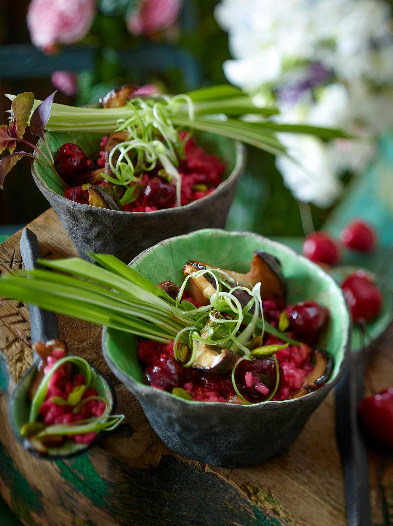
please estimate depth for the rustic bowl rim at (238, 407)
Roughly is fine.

38 centimetres

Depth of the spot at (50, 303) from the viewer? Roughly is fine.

36 centimetres

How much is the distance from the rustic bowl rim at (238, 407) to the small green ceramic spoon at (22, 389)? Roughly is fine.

11 centimetres

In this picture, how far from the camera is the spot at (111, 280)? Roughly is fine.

39 centimetres

